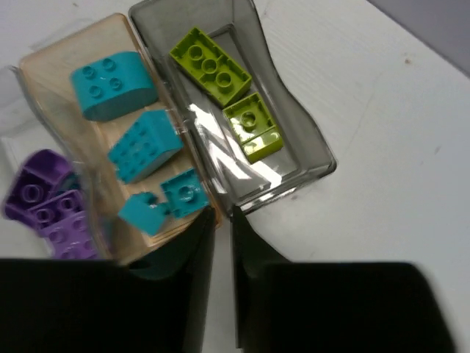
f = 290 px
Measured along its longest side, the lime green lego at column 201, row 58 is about 6 cm.
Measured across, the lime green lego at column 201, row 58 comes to 3 cm.
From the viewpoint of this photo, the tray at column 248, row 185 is 25 cm away.
